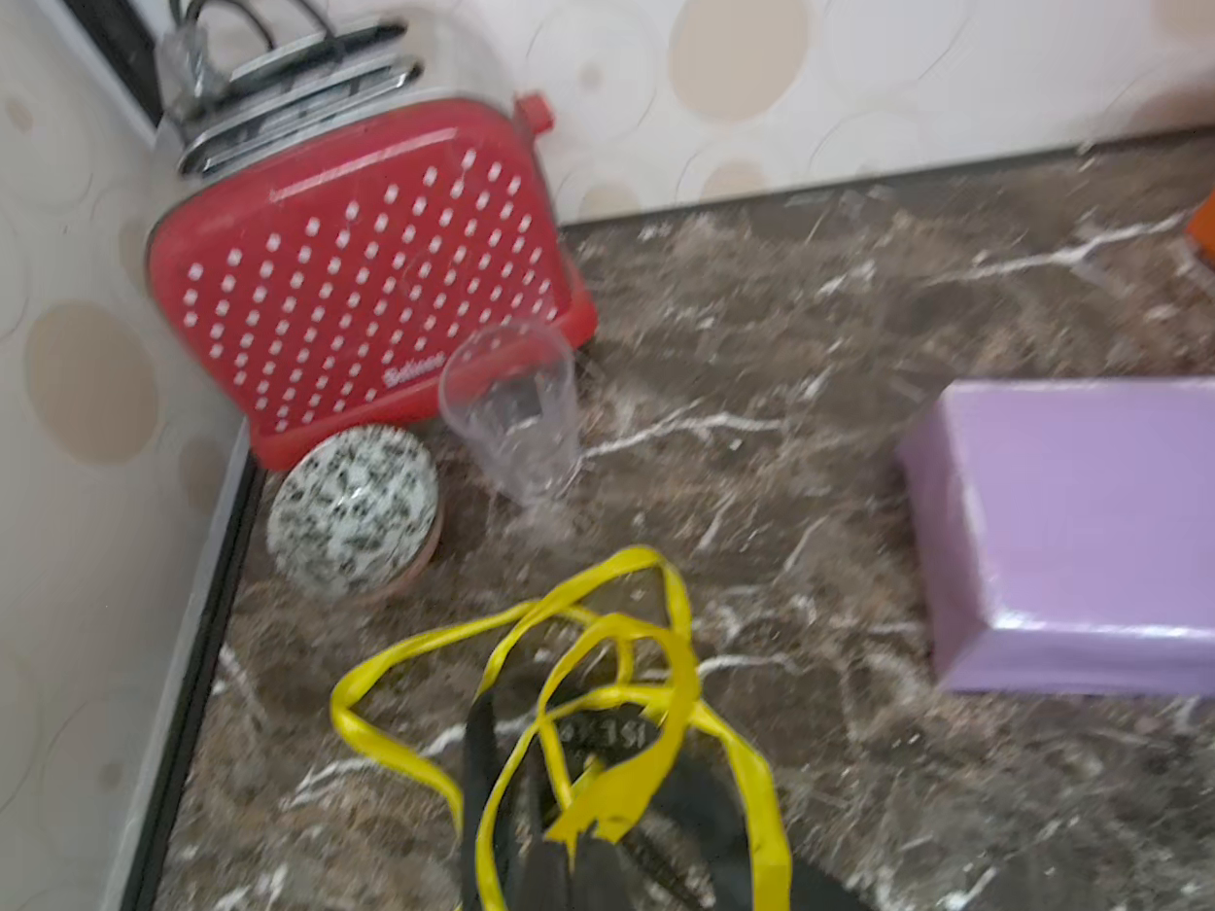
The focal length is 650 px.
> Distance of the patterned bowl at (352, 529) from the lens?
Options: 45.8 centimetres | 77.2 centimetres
45.8 centimetres
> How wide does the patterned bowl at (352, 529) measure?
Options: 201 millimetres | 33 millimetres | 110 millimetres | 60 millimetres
110 millimetres
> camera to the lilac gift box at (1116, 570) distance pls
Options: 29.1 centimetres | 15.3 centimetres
29.1 centimetres
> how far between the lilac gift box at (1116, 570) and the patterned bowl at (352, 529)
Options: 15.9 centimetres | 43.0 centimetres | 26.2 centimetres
43.0 centimetres
